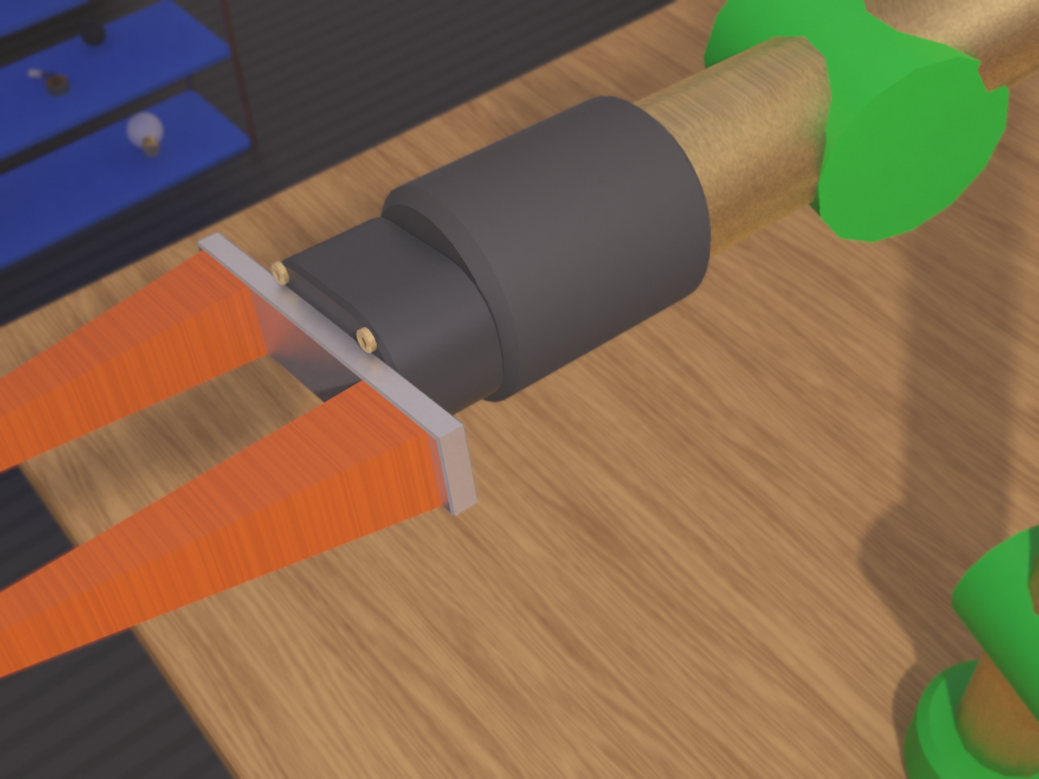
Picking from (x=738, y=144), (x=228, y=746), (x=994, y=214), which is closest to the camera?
(x=738, y=144)

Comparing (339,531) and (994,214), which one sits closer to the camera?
(339,531)

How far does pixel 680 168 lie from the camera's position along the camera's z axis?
275 mm

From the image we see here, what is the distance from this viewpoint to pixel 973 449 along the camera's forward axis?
2.169 ft

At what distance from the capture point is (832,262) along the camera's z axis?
0.757 m

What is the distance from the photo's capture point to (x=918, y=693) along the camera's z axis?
57.0 centimetres

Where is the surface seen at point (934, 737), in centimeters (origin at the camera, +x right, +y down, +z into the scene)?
(16.6, 14.0, 51.9)

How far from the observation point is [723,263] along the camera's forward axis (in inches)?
29.86

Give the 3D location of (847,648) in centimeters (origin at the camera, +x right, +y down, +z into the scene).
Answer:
(14.8, 11.7, 58.6)

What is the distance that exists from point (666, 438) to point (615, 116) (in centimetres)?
40.6

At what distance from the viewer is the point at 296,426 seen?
0.766 feet

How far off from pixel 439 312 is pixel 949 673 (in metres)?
0.373

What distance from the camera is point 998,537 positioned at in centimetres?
62.5

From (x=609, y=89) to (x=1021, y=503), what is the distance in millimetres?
398

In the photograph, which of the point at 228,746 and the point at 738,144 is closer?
the point at 738,144

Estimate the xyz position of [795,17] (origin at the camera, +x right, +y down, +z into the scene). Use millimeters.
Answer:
(67, -90, 314)

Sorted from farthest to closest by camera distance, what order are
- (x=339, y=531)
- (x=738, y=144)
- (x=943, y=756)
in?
(x=943, y=756)
(x=738, y=144)
(x=339, y=531)

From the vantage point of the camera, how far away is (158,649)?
0.594 m

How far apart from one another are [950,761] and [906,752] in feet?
0.101

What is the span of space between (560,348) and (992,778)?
1.106 ft

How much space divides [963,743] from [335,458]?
380 mm

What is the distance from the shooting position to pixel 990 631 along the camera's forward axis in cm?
45.9

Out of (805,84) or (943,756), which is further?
(943,756)
